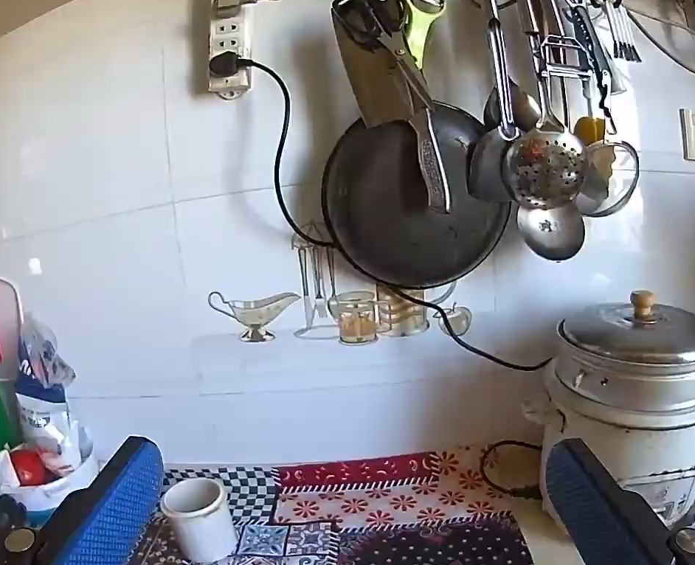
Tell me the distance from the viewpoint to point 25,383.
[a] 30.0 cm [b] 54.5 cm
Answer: [b] 54.5 cm
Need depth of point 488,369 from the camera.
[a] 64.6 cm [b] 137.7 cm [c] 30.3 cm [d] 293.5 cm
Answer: [a] 64.6 cm
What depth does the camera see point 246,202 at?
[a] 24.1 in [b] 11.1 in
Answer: [a] 24.1 in
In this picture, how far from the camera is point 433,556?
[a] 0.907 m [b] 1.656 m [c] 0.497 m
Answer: [c] 0.497 m
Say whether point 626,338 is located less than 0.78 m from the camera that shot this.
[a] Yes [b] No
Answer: [a] Yes
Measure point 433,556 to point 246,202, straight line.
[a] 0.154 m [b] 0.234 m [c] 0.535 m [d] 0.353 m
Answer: [c] 0.535 m
